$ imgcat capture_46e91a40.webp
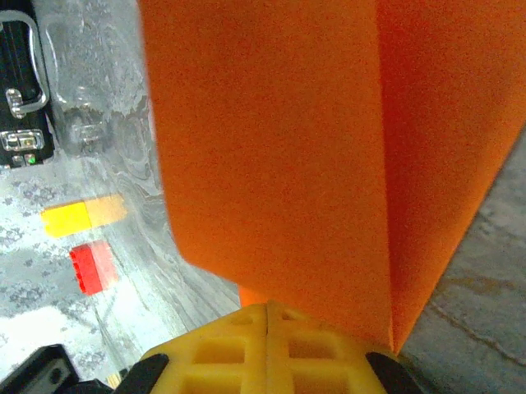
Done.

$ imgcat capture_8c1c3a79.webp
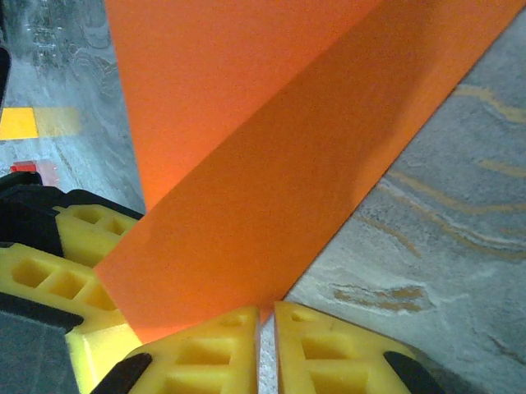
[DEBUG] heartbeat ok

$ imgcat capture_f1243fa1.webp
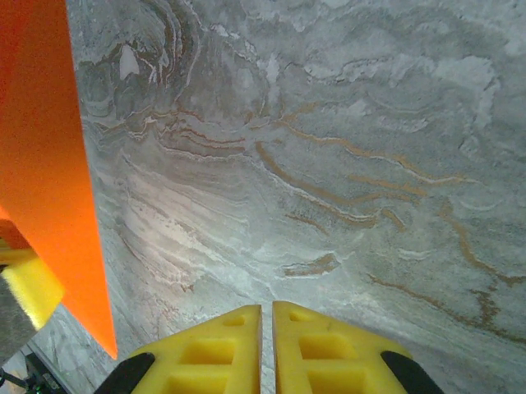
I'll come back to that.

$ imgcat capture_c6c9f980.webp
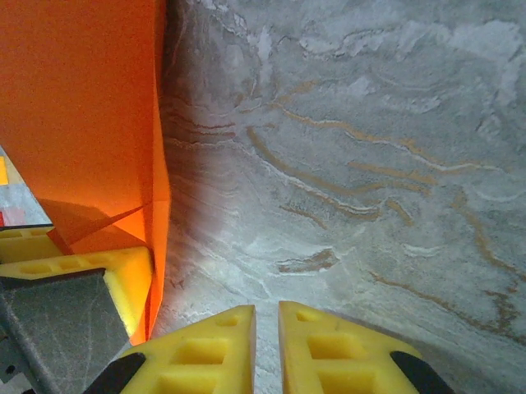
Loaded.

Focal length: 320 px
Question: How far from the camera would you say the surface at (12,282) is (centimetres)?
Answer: 11.1

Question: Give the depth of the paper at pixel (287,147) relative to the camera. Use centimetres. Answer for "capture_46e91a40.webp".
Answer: 7.3

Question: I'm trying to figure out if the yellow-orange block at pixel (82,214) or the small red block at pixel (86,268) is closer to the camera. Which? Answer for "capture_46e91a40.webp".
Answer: yellow-orange block

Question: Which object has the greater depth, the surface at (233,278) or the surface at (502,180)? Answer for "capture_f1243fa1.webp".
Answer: surface at (233,278)

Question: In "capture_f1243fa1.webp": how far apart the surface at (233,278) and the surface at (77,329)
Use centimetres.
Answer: 24.6

